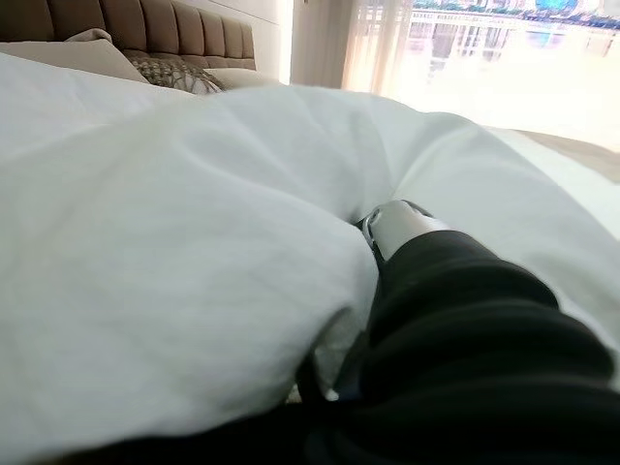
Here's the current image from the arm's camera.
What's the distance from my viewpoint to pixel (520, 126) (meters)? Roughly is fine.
2.71

